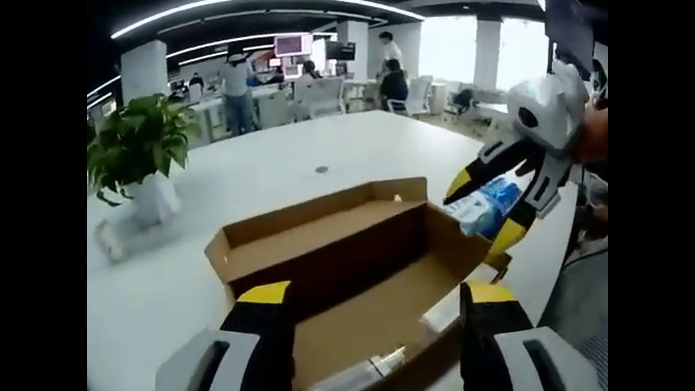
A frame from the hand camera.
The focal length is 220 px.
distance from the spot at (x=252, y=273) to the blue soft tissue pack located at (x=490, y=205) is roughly 38.2 cm
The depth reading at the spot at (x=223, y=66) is 204.9 cm.
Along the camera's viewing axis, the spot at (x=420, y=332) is 22.7 cm out.
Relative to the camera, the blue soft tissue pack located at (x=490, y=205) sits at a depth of 34.0 cm.
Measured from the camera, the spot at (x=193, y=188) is 55.4 cm away.
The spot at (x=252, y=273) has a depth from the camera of 21.6 cm.
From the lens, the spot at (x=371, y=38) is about 575.7 cm away.
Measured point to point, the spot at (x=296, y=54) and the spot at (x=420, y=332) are 359.9 cm apart.
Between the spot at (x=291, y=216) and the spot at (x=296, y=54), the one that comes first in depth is the spot at (x=291, y=216).
